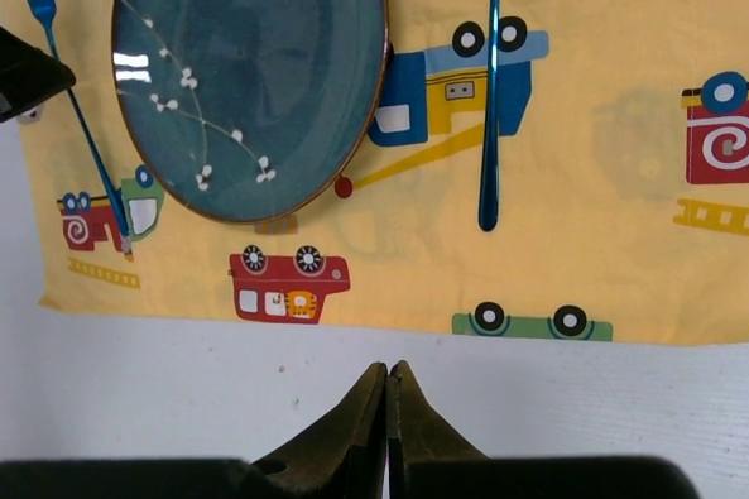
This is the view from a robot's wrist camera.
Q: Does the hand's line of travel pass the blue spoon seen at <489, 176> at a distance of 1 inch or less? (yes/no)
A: No
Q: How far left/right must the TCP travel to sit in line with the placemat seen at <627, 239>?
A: Right 4.8 inches
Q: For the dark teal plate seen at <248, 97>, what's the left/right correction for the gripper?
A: Left 3.9 inches
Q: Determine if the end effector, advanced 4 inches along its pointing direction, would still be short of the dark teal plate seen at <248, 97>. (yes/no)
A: Yes
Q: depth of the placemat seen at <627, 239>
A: Approximately 10.2 inches
